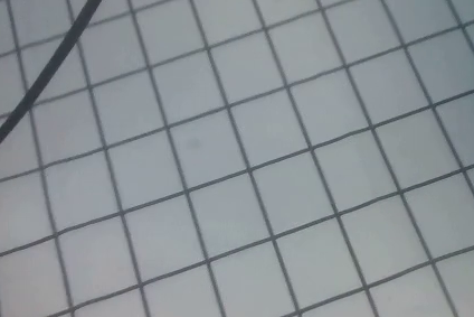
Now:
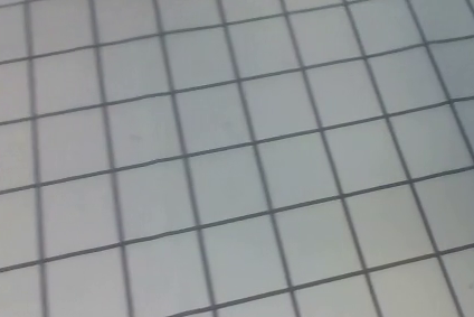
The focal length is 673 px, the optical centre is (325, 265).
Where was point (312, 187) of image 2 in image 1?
[428, 21]
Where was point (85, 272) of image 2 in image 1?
[254, 112]
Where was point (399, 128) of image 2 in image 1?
out of view
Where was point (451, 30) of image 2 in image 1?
out of view
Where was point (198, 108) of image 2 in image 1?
out of view
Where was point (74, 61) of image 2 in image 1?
out of view
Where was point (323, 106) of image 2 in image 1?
out of view
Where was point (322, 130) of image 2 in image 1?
out of view
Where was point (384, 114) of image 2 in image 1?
out of view
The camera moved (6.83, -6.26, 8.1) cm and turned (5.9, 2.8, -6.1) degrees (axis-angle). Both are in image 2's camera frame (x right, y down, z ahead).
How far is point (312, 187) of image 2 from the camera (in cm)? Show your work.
Same point in image 1: (428, 21)
Lens distortion: small
With the camera's turn undone = (428, 21) rotated by (-5.9, -2.8, 6.1) degrees = (413, 108)
Parallax in x = 413 − 312 = 101 px
Pixels from centre = 413 − 325 = 88 px
Depth = (focal length × move right − pixels from centre × move ahead) / parallax = (673 × 6.83 − 88 × 8.1) / 101 = (4596.59 − 712.8) / 101 = 3883.79 / 101 = 38.5 cm
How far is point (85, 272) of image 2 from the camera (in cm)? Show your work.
Same point in image 1: (254, 112)
Lens distortion: small
With the camera's turn undone = (254, 112) rotated by (-5.9, -2.8, 6.1) degrees = (235, 174)
Parallax in x = 235 − 85 = 150 px
Pixels from centre = 235 − 325 = -90 px
Depth = (focal length × move right − pixels from centre × move ahead) / parallax = (673 × 6.83 − (-90) × 8.1) / 150 = (4596.59 − (-729)) / 150 = 5325.59 / 150 = 35.5 cm
